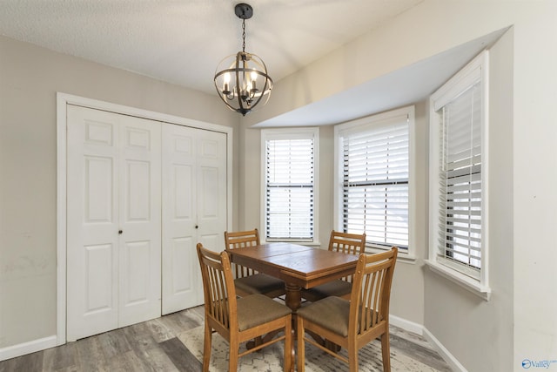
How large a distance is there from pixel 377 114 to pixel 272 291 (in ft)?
6.99

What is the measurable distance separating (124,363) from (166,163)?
1.91 meters

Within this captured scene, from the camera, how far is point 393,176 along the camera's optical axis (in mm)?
2918

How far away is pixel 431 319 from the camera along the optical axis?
247 cm

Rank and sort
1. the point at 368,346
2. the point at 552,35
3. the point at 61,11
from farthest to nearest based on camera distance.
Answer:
the point at 368,346 → the point at 61,11 → the point at 552,35

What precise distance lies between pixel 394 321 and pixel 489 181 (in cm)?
178

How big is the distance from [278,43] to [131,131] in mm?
1747

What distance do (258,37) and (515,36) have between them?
1.71 meters

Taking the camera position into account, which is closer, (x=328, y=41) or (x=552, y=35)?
(x=552, y=35)

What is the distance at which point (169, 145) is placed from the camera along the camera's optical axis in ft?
10.4

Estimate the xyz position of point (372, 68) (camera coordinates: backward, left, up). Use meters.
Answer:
(-2.19, -0.75, 0.93)

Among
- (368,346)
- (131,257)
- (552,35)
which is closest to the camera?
(552,35)

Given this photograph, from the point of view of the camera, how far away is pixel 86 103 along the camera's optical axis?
2.63m

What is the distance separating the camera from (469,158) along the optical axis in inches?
79.3

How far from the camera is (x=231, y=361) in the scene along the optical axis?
1.73 m

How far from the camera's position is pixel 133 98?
2938mm

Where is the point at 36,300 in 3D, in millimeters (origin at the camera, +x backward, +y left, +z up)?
(-2357, 2058, -975)

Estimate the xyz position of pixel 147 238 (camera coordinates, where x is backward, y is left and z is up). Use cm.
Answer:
(-299, 141, -56)

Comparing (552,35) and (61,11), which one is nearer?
(552,35)

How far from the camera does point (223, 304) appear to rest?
182cm

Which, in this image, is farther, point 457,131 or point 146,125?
point 146,125

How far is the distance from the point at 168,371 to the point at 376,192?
2.53 meters

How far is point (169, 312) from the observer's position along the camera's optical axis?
3129 mm
